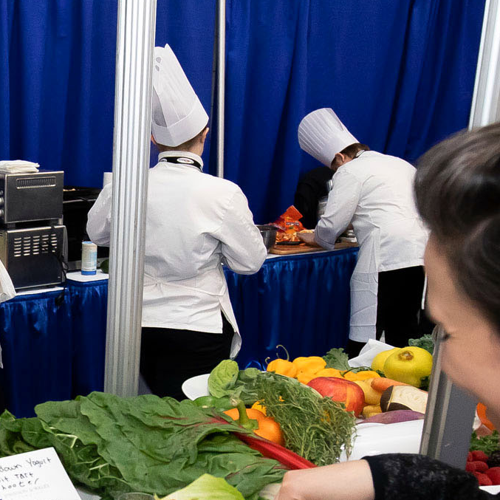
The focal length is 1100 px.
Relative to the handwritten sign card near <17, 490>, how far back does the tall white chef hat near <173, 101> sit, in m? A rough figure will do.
1.9 metres
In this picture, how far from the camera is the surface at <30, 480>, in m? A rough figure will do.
1.5 metres
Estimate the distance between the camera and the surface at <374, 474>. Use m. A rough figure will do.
1.3 metres
